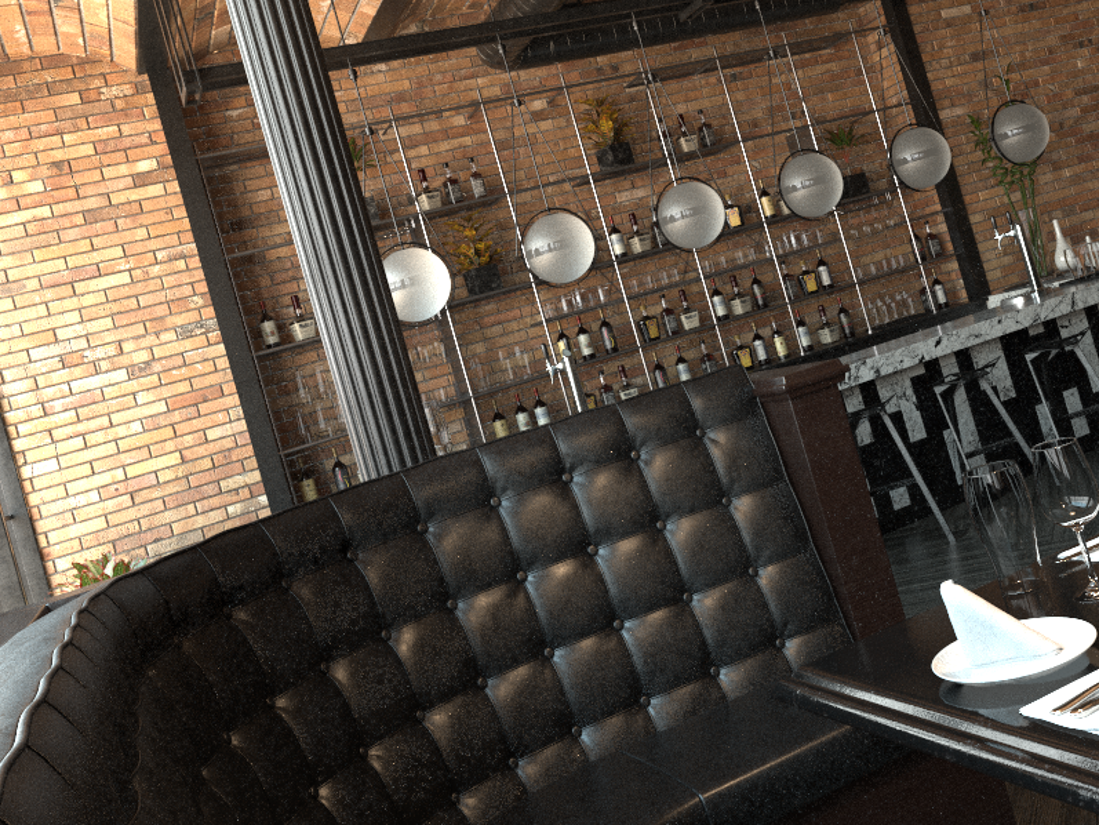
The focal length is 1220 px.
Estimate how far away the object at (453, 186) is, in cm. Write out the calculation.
Opposite edges: (445, 162), (456, 204)
True size ≈ 26.4 cm
Size in pixels = √((456 - 445)² + (204 - 162)²) = 43 px
Distance = focal length × true size / size in pixels = 1220 × 26.4 / 43 = 749.0 cm
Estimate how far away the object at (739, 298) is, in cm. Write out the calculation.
Opposite edges: (732, 274), (740, 316)
True size ≈ 28.7 cm
Size in pixels = √((740 - 732)² + (316 - 274)²) = 43 px
Distance = focal length × true size / size in pixels = 1220 × 28.7 / 43 = 814.3 cm
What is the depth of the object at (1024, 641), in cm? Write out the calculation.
Opposite edges: (940, 591), (1097, 636)
True size ≈ 23.0 cm
Size in pixels = √((1097 - 940)² + (636 - 591)²) = 163 px
Distance = focal length × true size / size in pixels = 1220 × 23.0 / 163 = 172.1 cm
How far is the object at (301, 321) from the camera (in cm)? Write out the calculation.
Opposite edges: (296, 294), (305, 340)
True size ≈ 27.4 cm
Size in pixels = √((305 - 296)² + (340 - 294)²) = 47 px
Distance = focal length × true size / size in pixels = 1220 × 27.4 / 47 = 711.2 cm
